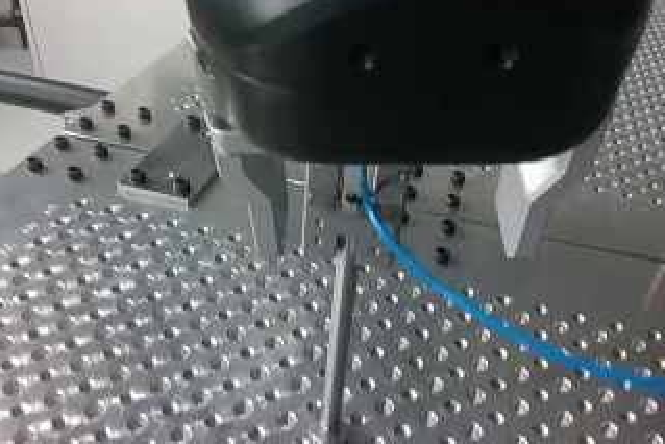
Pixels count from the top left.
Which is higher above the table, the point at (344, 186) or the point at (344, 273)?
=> the point at (344, 186)
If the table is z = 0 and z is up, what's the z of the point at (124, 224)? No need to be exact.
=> approximately 0 in
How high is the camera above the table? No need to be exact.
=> approximately 10 in
